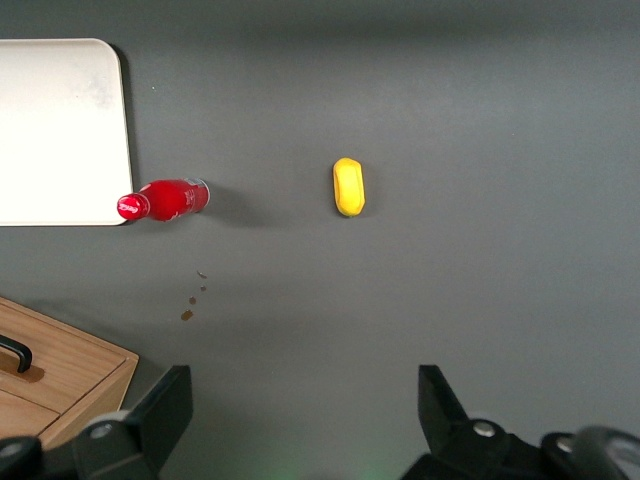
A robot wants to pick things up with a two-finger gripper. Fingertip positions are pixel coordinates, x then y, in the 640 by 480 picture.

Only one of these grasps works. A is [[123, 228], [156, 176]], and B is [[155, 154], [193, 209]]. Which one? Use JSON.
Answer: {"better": "A", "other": "misses"}

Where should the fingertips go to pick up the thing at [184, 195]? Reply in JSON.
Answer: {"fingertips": [[144, 181], [156, 225]]}

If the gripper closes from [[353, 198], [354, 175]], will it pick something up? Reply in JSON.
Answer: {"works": false, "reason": "too_narrow"}

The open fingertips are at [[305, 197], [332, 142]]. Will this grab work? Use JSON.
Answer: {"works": false, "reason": "misses"}

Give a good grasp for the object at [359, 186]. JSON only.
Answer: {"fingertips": [[328, 189], [369, 184]]}

